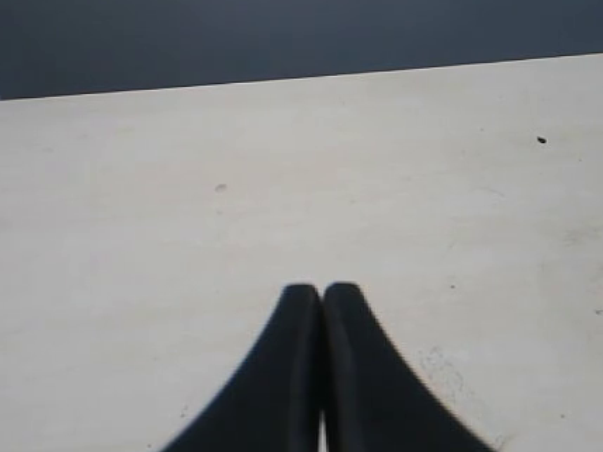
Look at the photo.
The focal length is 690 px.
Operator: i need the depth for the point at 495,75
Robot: I'd estimate 67.6 cm.
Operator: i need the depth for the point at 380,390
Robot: I'd estimate 8.7 cm.
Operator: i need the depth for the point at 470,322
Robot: I'd estimate 40.0 cm.
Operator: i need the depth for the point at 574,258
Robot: I'd estimate 44.1 cm.
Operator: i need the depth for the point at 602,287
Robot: I'd estimate 41.8 cm.
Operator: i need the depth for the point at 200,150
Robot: I'd estimate 58.2 cm.
